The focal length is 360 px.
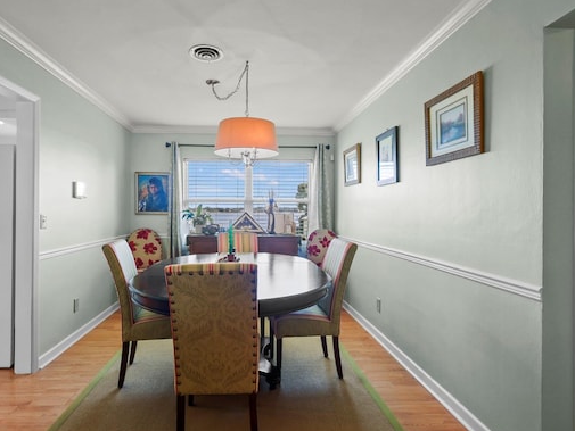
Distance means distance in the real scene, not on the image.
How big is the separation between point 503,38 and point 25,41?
2992 mm

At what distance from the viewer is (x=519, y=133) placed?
180 centimetres

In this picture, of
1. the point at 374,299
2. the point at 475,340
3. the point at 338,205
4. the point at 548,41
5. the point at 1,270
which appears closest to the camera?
the point at 548,41

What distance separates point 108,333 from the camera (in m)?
3.58

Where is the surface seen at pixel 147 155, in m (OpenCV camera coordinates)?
(-2.00, -0.86, 5.03)

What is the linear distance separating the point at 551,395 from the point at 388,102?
2500 millimetres

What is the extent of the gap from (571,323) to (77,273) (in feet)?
12.1

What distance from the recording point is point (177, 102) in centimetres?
392

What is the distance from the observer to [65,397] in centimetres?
233

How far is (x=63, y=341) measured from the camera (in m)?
3.08

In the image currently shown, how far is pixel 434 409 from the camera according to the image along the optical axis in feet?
7.67

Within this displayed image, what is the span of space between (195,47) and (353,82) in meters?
1.54

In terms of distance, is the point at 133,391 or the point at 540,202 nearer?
the point at 540,202

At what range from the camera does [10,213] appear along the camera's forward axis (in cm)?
267

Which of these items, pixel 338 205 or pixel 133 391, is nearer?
pixel 133 391

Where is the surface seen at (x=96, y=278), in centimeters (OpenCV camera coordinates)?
(-210, 68, 384)

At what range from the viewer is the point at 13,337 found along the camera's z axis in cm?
271

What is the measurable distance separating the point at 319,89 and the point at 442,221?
5.98 ft

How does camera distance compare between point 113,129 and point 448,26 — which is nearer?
point 448,26

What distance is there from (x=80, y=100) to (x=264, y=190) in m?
2.74

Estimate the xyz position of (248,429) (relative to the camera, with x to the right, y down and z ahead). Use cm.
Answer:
(-22, 121, 207)

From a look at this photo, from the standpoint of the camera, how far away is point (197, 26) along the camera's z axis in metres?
2.29

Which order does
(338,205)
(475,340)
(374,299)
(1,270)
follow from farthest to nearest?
(338,205)
(374,299)
(1,270)
(475,340)
